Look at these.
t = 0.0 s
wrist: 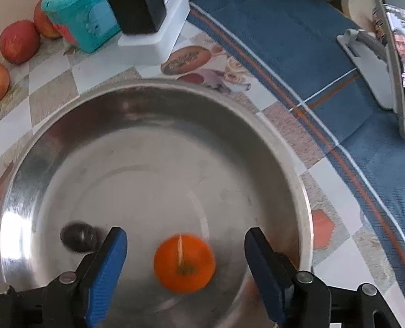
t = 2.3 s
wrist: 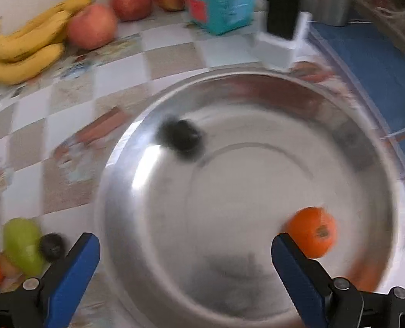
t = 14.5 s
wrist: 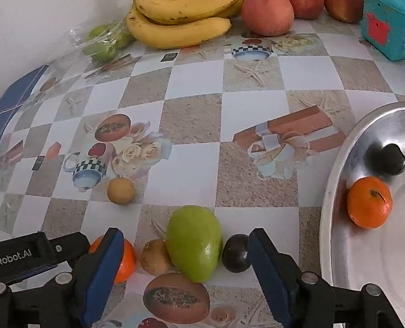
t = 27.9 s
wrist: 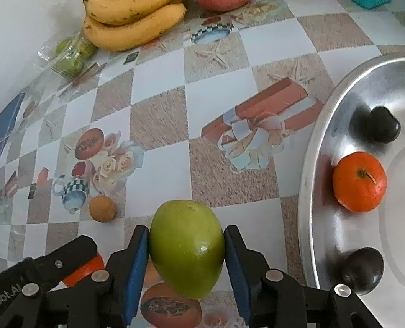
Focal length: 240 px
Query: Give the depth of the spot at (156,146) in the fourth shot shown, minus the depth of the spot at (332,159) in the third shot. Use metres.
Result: 0.036 m
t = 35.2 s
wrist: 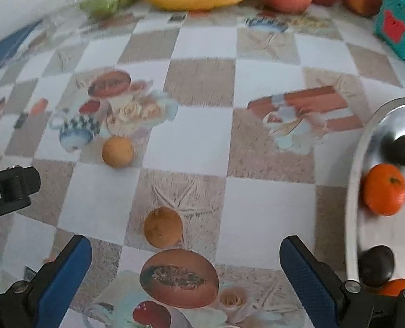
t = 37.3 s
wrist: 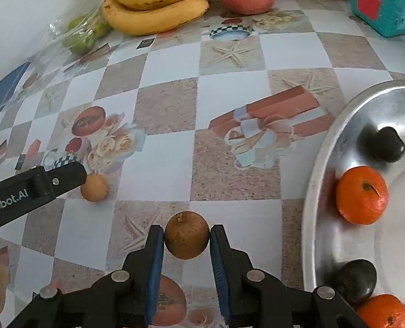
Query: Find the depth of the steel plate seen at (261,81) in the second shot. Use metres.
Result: ~0.201 m
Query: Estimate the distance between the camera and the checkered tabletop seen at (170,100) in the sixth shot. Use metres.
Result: ~0.220 m
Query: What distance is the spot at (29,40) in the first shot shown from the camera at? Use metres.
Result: ~0.252 m
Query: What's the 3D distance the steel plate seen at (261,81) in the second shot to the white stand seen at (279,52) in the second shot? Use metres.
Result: ~0.070 m
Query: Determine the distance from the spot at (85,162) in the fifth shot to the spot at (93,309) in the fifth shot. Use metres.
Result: ~0.126 m
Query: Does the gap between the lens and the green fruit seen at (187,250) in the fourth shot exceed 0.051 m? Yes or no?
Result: yes
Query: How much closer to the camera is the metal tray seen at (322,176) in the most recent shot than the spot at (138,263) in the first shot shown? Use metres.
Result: 0.031 m
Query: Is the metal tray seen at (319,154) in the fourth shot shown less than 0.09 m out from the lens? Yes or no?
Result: no
